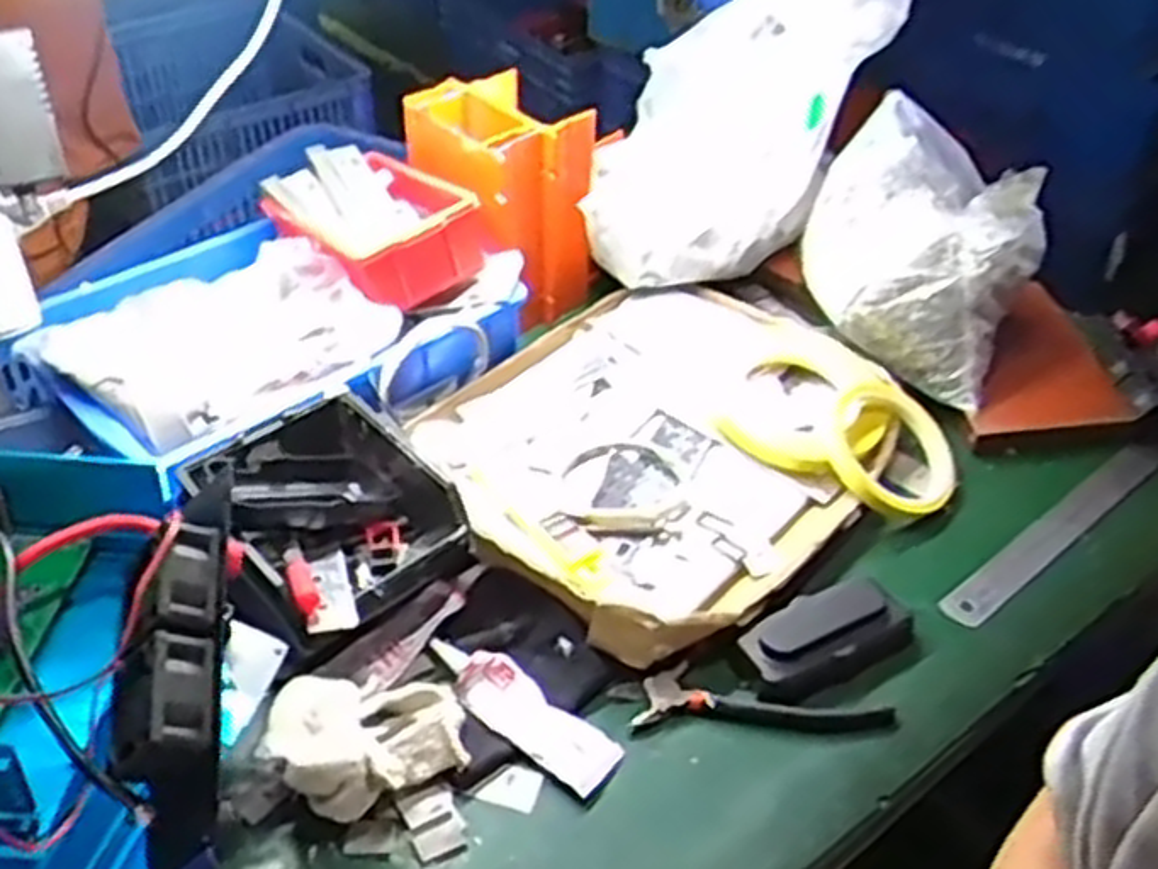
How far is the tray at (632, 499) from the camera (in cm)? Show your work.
Edge pixels: (470, 533), (812, 329)
True size ≈ 26.7 cm
Size in pixels = √((812 - 470)² + (533 - 329)²) = 398 px
Focal length ≈ 1170 px
Distance from the camera = focal length × true size / size in pixels = 1170 × 26.7 / 398 = 78.5 cm
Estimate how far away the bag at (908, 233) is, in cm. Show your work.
Edge pixels: (1040, 166), (920, 391)
True size ≈ 18.5 cm
Size in pixels = √((1040 - 920)² + (391 - 166)²) = 255 px
Distance from the camera = focal length × true size / size in pixels = 1170 × 18.5 / 255 = 84.9 cm
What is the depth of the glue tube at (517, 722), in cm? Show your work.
Edge pixels: (433, 639), (606, 778)
True size ≈ 12.1 cm
Size in pixels = √((606 - 433)² + (778 - 639)²) = 222 px
Distance from the camera = focal length × true size / size in pixels = 1170 × 12.1 / 222 = 63.8 cm
